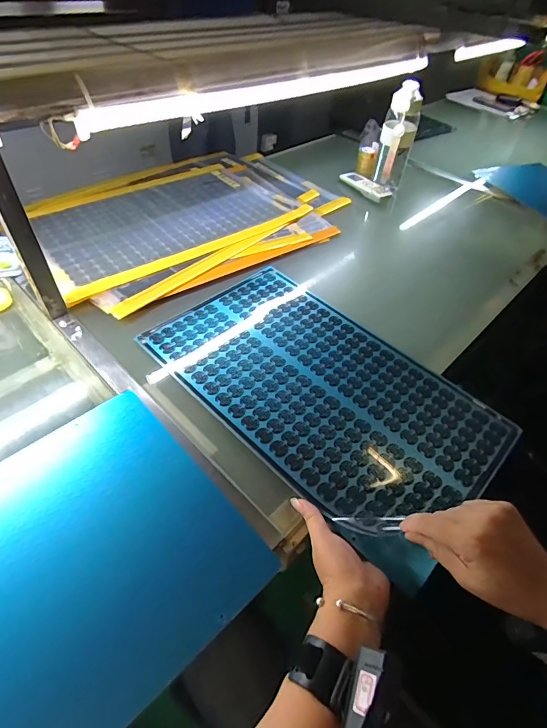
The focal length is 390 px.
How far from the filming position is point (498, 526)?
327mm

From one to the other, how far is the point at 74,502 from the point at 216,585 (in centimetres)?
18.7

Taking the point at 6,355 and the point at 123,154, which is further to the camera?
the point at 123,154

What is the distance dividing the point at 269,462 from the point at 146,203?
2.235 ft

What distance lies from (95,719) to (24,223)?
0.562 metres

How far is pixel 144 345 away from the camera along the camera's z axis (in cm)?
60.9

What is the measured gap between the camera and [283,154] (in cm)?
144.6

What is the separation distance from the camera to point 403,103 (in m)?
0.853

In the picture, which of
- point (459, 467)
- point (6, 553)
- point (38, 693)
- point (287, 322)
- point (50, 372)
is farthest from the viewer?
point (287, 322)

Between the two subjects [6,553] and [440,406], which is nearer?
[6,553]

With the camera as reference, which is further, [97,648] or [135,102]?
[135,102]

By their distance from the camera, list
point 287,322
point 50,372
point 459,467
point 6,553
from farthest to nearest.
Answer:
point 287,322 → point 50,372 → point 459,467 → point 6,553

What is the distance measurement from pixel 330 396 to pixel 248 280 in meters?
0.294

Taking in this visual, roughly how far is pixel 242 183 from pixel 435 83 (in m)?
1.147

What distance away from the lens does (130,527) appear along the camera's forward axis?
441 mm

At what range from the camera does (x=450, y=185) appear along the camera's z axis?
105.7 cm

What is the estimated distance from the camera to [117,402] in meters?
0.538

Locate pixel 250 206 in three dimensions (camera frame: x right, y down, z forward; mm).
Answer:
(-52, -360, 896)

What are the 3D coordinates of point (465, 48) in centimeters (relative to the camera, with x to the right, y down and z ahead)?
(46.4, -76.4, 94.7)

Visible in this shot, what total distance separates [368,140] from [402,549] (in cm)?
95.7

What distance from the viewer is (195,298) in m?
0.700

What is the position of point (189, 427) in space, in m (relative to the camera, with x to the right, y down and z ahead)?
(-0.113, 0.086, 0.526)

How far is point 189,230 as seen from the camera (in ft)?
2.678
